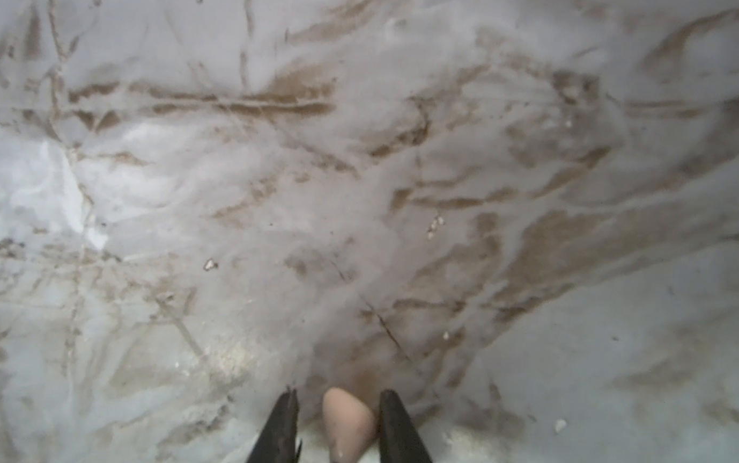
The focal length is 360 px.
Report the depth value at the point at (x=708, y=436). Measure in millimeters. 102 millimeters
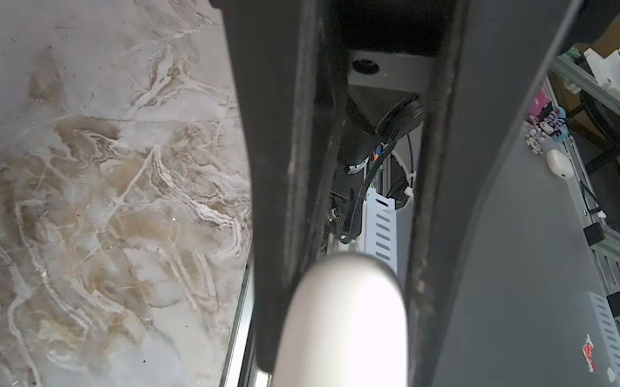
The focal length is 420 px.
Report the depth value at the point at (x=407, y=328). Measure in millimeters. 74 millimeters
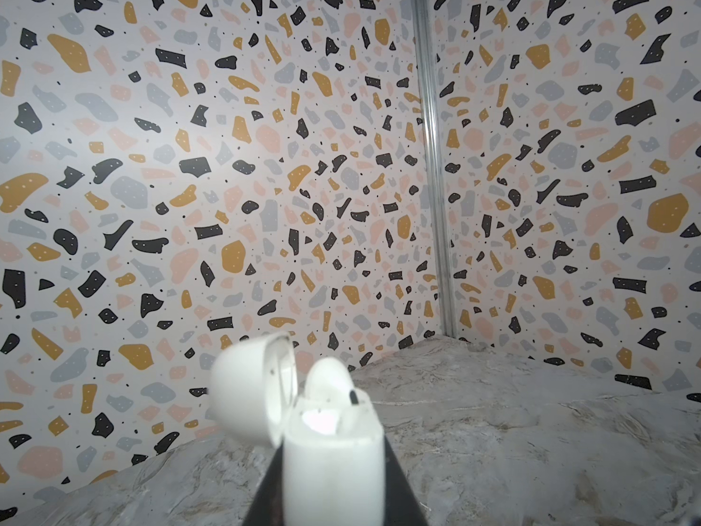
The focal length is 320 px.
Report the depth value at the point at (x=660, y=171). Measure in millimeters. 628 millimeters
